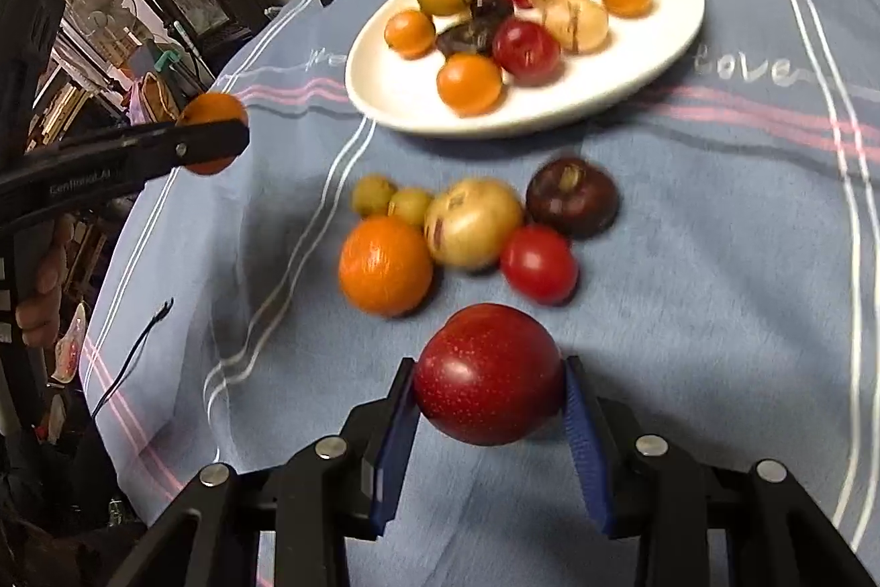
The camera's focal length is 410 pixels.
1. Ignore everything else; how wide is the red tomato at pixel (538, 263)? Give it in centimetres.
3.2 cm
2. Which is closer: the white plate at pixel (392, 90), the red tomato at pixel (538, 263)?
the red tomato
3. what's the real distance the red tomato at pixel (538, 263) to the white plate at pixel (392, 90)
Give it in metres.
0.185 m
